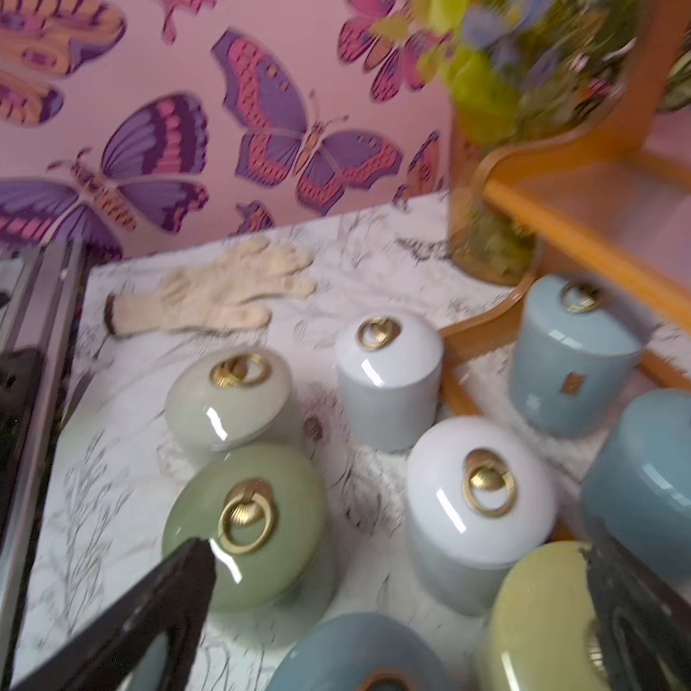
To line the tool tip up with the pale yellow canister at [529, 617], do you move up or down in the image?
Answer:
down
Left or right: where is the pale yellow canister at [529, 617] relative to the jaws?
Answer:
right
Where is the blue-grey canister at [350, 651] relative to my fingertips, in my own frame (cm)? Use signs: + is right and down and forward.
Answer:
-1.7, 6.8, 1.6
